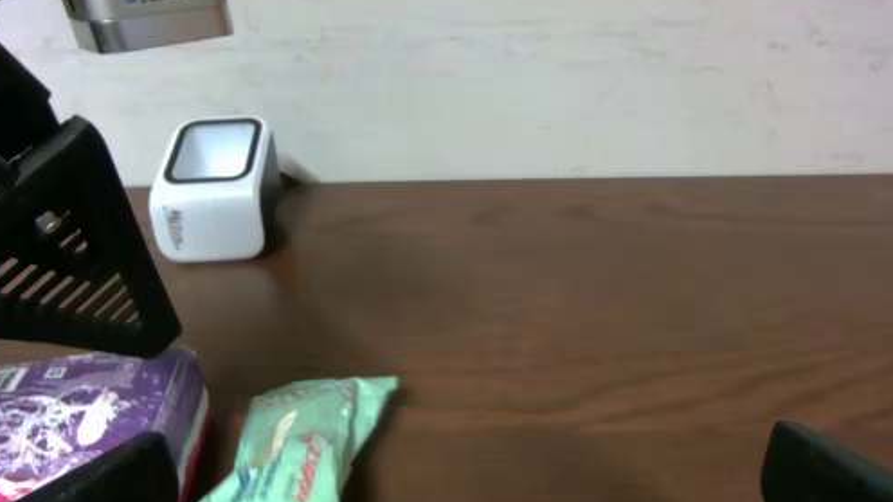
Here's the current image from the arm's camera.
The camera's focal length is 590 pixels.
Rotate the picture 90 degrees clockwise: which edge, bottom or top, is the purple packet at pixel (6, 425) now closer to? top
After flipping this image so top swaps with bottom, is the white rounded barcode scanner on the left or right? left
When a scanner sweeps this picture from top to bottom, does it reach the purple packet at pixel (6, 425) earlier than the white rounded barcode scanner? no
Would the purple packet at pixel (6, 425) need a longer hook than the white rounded barcode scanner to pull it in to the camera? no
